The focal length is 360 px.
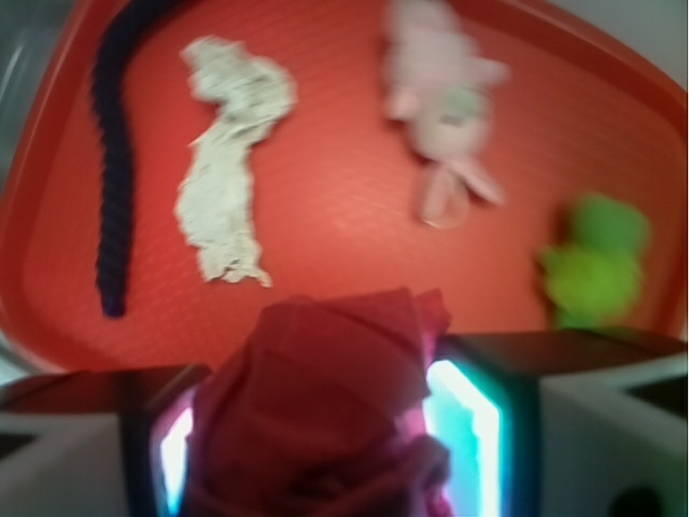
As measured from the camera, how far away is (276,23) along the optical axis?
0.634ft

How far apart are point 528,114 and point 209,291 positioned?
20.3 centimetres

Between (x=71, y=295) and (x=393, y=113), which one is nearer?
(x=393, y=113)

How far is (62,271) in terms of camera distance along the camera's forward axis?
8.37 inches

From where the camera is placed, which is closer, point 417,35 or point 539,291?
point 417,35

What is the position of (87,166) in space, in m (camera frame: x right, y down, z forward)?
(-0.145, -0.059, 0.207)

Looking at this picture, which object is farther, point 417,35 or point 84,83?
point 84,83

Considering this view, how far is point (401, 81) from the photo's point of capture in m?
0.167

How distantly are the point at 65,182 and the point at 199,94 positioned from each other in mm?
108

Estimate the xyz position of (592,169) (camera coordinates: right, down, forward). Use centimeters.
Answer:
(14.6, -5.2, 18.6)

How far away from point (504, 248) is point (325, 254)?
3.85 inches

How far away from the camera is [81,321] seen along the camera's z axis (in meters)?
0.213

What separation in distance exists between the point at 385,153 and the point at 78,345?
0.220 metres

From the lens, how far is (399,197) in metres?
0.194

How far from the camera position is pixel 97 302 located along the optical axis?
21.2 centimetres

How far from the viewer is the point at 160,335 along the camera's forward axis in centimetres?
20.9

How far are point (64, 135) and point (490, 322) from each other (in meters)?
0.278

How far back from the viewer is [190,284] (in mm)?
205

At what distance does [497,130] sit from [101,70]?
0.736ft

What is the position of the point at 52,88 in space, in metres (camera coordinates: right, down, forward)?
(-0.163, -0.104, 0.194)

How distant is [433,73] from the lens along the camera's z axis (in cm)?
16.1
